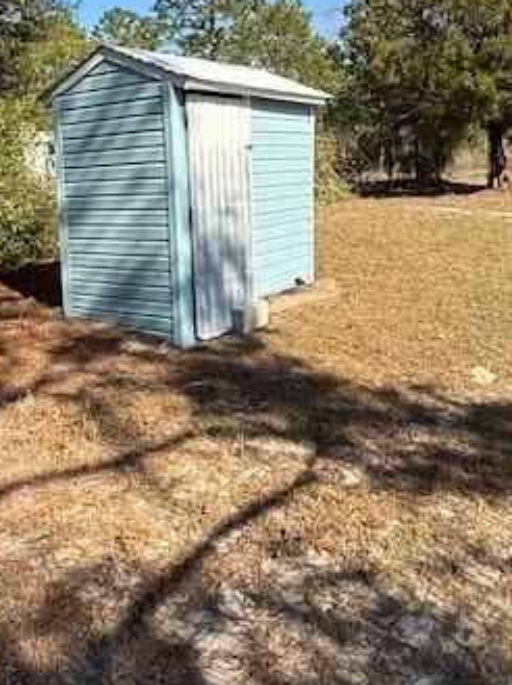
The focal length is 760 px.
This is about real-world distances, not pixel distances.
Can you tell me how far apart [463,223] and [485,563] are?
9.03 metres

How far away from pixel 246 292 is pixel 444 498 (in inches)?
115

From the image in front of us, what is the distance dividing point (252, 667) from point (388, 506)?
0.99 meters

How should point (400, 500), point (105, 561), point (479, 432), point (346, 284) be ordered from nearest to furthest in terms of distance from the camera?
point (105, 561) → point (400, 500) → point (479, 432) → point (346, 284)

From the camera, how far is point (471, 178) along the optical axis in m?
21.4

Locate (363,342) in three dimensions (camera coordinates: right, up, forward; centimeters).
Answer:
(71, 1, 512)

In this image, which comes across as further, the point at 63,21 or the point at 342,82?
the point at 342,82

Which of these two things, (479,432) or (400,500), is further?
(479,432)

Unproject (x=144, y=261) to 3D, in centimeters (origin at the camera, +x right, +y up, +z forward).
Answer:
(-75, 55, 509)

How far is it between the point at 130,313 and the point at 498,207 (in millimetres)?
9688

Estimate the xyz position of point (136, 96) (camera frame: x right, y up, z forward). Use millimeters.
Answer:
(-776, 1596, 4806)

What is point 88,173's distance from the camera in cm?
528

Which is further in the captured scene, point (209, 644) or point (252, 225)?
point (252, 225)

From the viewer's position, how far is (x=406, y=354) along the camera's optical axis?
15.9 ft

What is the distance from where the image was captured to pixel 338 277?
7.22 m

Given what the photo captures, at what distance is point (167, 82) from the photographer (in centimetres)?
460

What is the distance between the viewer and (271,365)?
4658mm

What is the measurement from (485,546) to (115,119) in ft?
11.9

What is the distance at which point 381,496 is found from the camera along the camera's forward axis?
2969 millimetres

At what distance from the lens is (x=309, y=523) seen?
2.76 metres

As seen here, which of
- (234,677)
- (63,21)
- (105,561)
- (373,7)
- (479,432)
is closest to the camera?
(234,677)

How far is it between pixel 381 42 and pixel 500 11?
2.21 m

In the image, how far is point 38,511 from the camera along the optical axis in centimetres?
278
